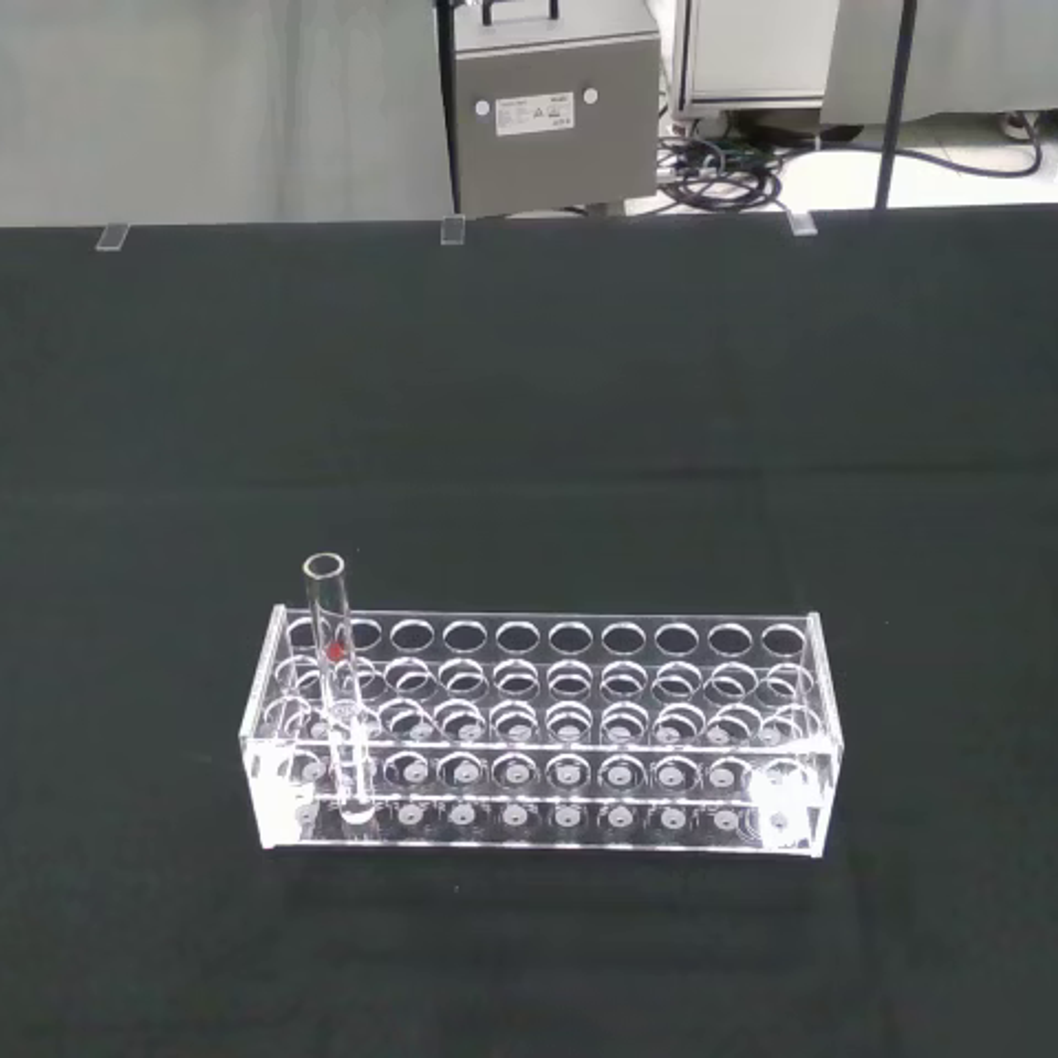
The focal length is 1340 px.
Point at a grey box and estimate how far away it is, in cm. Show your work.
Pixel: (552, 100)
Opposite edges: (455, 108), (655, 108)
Apparent size = 655 - 455 = 200 px
Physical size ≈ 30.1 cm
Depth = focal length * physical size / apparent size = 1340 * 30.1 / 200 = 201.7 cm
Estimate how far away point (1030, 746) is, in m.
0.645
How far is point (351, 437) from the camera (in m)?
0.839
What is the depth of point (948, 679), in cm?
67.9
